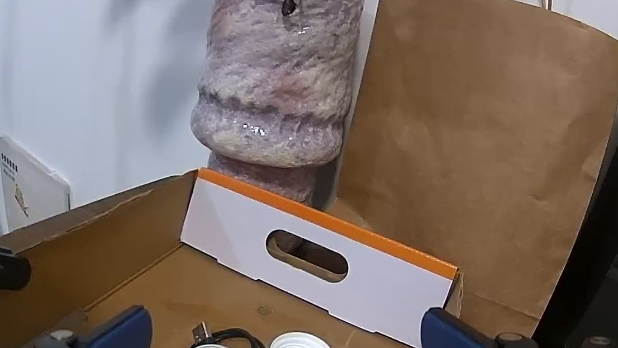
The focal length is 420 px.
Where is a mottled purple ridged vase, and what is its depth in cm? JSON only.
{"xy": [275, 81], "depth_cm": 29.4}
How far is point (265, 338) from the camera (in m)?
0.286
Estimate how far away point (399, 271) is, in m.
0.295
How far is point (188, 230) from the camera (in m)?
0.358
